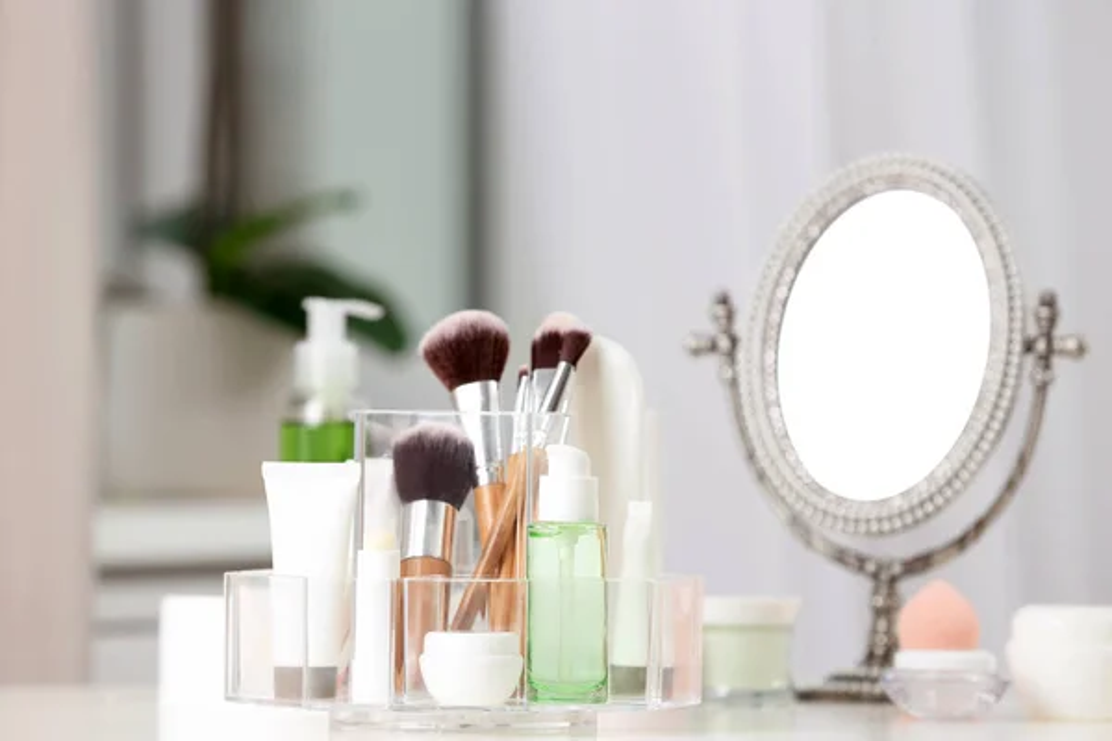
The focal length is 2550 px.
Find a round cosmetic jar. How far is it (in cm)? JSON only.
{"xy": [944, 684], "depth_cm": 125.7}
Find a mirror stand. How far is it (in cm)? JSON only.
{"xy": [888, 565], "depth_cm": 138.8}
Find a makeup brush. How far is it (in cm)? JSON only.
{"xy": [477, 401], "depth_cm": 120.8}
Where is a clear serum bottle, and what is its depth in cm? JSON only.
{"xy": [568, 586], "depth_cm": 113.7}
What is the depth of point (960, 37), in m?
1.522
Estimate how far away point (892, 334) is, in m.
1.378
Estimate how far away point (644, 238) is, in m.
1.799
